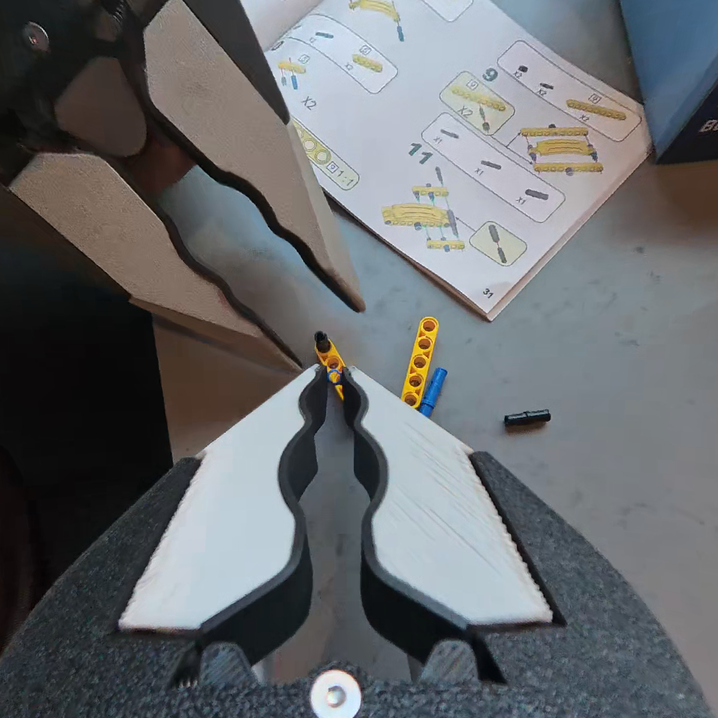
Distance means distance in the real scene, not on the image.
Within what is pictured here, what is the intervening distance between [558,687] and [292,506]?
4.9 centimetres

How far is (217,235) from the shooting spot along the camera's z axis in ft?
0.70

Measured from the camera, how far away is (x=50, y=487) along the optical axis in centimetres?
26.5

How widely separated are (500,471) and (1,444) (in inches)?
12.53

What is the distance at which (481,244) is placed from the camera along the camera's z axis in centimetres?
20.2

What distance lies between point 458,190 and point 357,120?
5.8 centimetres

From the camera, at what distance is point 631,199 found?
0.21 metres

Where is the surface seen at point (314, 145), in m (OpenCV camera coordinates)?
(-0.021, -0.096, 0.218)

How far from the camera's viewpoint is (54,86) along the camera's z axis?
130 millimetres

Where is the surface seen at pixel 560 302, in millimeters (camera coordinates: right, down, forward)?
(83, -22, 191)

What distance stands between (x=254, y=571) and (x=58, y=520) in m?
0.27

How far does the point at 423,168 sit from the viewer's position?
216 millimetres

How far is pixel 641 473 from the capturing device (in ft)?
0.54

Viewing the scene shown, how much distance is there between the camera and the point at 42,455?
0.27 m

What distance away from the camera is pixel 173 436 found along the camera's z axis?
0.18m

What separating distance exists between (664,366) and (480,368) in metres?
0.07

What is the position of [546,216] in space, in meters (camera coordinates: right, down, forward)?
(0.081, -0.060, 0.205)

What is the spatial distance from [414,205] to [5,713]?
20.9 cm
